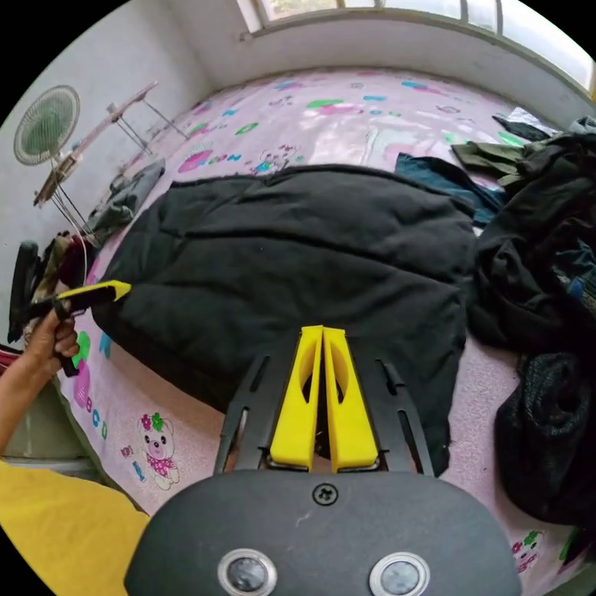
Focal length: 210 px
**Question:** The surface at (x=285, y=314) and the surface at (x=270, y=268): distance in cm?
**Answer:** 5.8 cm.

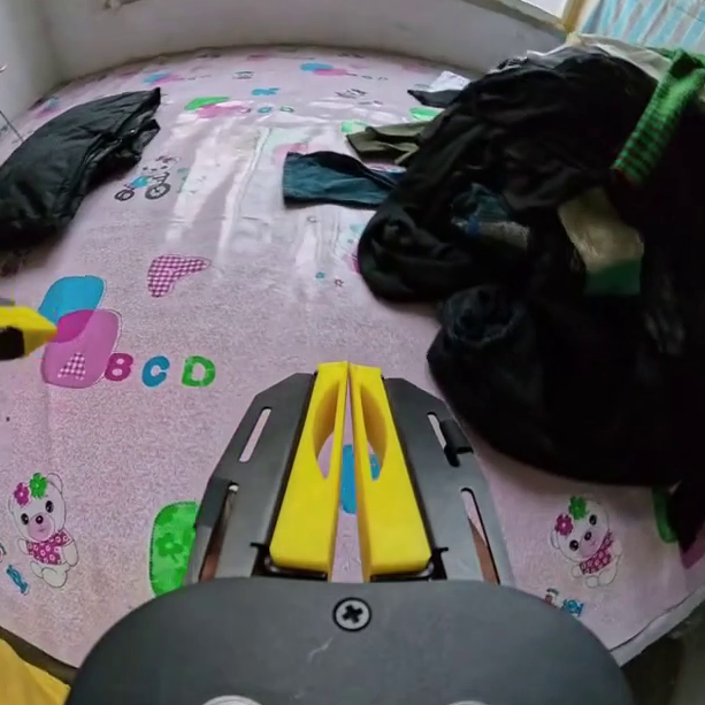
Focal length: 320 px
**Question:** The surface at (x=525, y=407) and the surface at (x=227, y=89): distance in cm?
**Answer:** 132.3 cm.

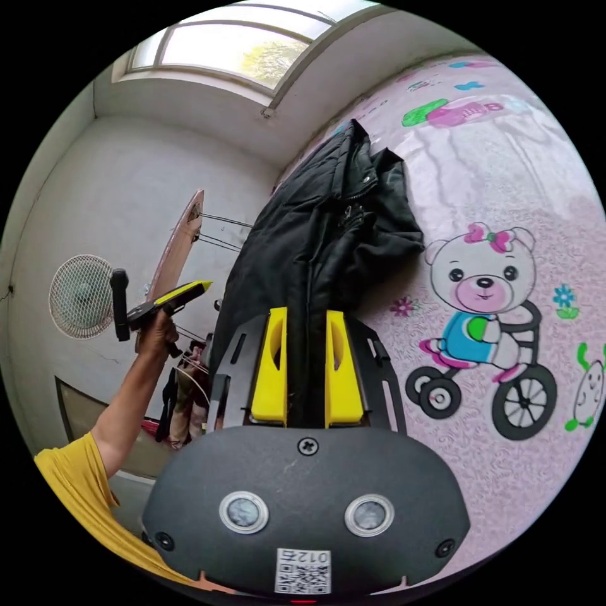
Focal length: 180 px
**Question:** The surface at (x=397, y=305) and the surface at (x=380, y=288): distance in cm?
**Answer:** 2.8 cm.

